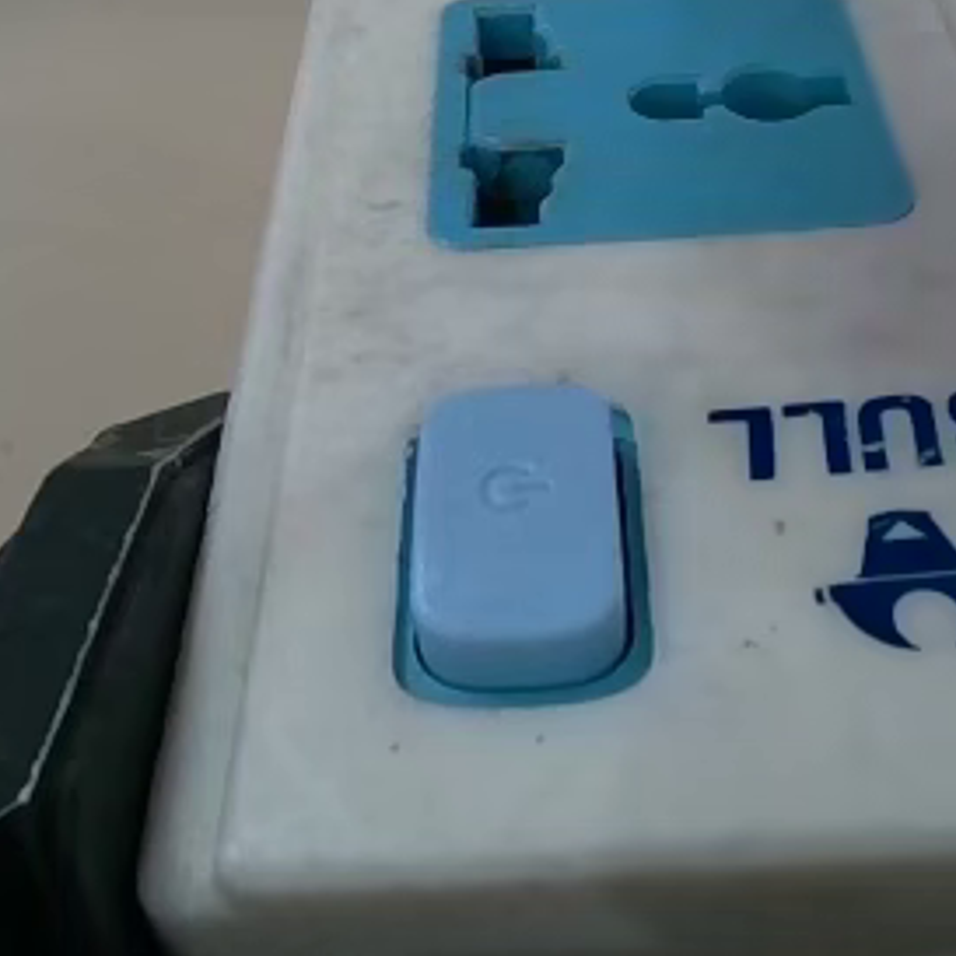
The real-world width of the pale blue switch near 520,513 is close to 1.0 centimeters.
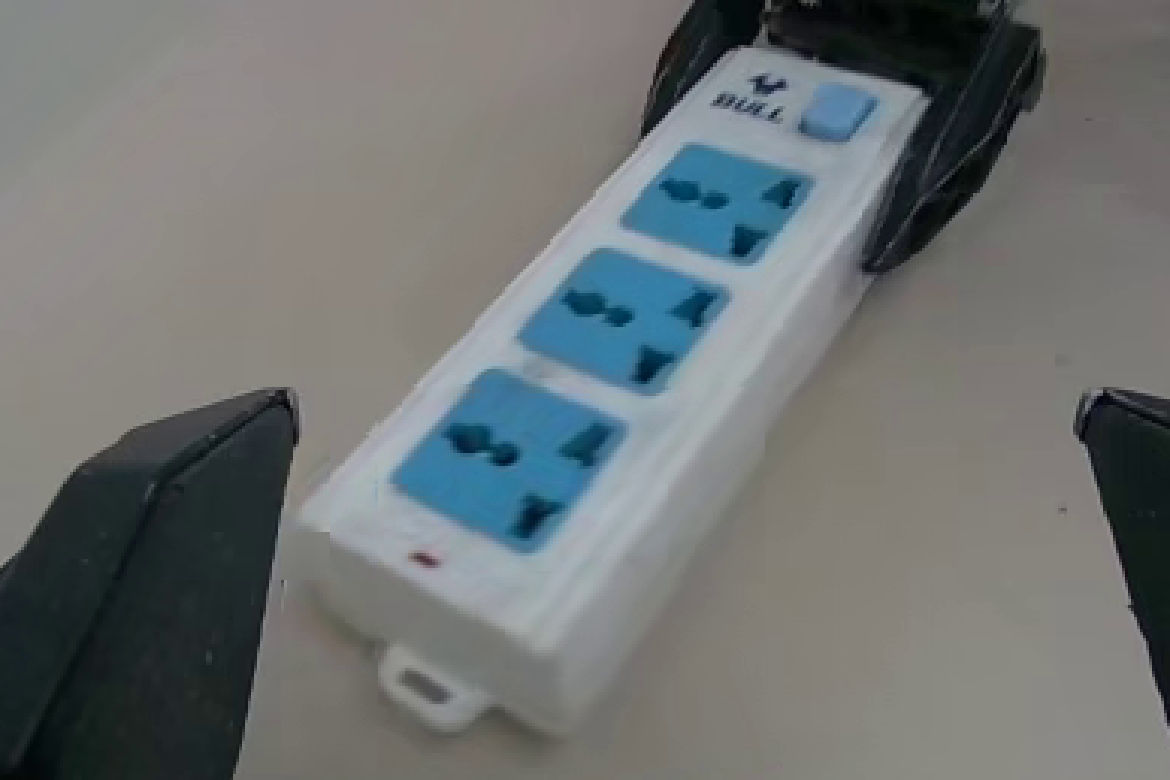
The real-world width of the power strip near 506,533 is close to 6.4 centimeters.
